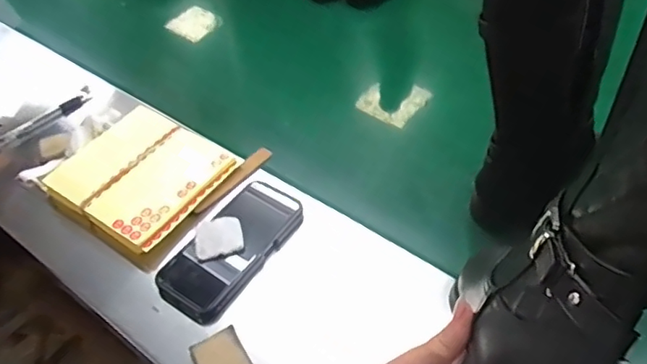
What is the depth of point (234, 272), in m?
0.579
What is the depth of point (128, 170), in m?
0.642
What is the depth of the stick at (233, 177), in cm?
65.8
